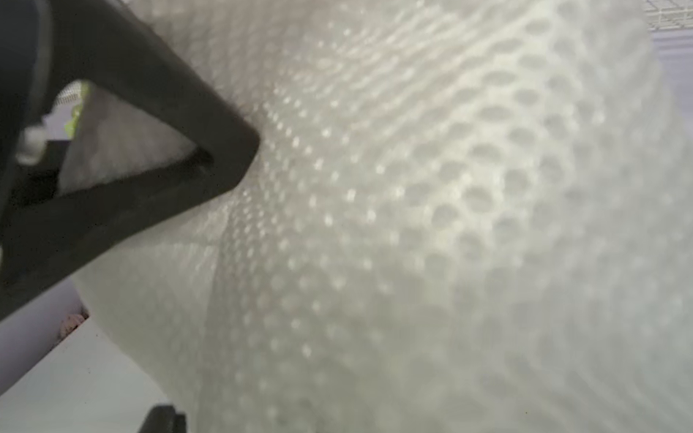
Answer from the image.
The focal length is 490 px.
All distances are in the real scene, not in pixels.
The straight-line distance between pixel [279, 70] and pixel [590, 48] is 2.1 in.
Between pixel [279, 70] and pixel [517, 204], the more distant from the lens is pixel [279, 70].
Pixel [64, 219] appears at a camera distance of 3.3 in.
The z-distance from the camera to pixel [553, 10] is 3.2 in.
